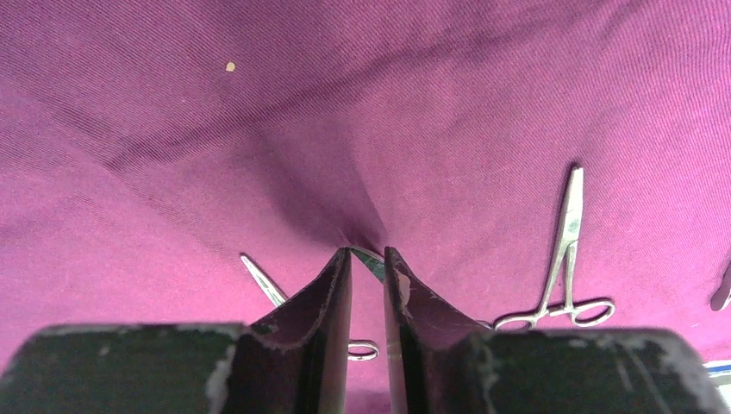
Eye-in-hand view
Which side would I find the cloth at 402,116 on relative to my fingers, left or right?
right
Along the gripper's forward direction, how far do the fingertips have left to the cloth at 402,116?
0.6 centimetres
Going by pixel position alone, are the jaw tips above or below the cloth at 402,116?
below
